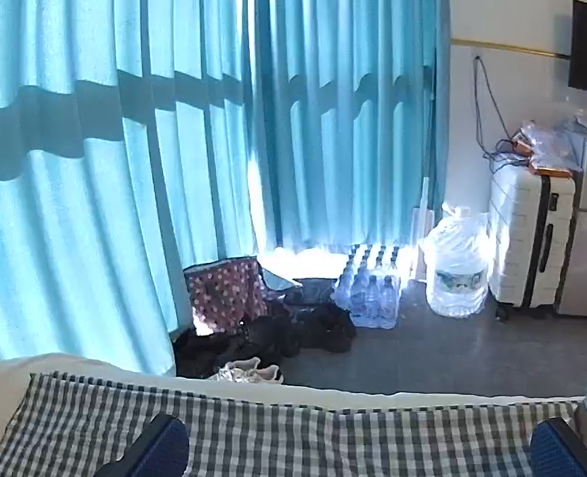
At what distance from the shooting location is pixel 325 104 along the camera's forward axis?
1.953 m

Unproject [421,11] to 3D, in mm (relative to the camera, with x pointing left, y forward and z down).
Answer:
(-539, 1676, -1076)

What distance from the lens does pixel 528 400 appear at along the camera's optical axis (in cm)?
43.9

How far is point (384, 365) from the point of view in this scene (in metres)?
1.431

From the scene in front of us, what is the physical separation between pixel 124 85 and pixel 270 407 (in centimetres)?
102.0

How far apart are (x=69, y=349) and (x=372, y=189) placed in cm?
156.0

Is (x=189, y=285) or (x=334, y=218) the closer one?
(x=189, y=285)

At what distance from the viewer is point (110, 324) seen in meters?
1.043

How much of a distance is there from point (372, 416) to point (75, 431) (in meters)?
0.390

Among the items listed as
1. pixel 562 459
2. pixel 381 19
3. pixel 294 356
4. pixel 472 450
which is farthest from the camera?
pixel 381 19

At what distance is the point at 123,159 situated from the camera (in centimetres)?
108.9

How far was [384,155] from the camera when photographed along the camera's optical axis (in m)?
1.963

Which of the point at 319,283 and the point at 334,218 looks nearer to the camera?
the point at 319,283

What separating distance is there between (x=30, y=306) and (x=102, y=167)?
0.395 meters

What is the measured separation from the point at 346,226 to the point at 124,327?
1329mm

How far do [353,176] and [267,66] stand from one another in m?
0.695

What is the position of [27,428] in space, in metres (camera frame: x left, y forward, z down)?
(0.394, 0.463, 0.245)

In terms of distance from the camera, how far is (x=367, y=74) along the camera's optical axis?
1856mm

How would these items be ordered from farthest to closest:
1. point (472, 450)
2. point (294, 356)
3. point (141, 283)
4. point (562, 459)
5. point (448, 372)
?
point (294, 356)
point (448, 372)
point (141, 283)
point (472, 450)
point (562, 459)

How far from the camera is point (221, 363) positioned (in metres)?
1.449

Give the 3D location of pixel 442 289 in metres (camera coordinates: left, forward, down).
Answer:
(-0.619, 1.657, 0.207)

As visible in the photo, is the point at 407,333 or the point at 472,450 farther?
the point at 407,333

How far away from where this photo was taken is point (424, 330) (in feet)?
5.264
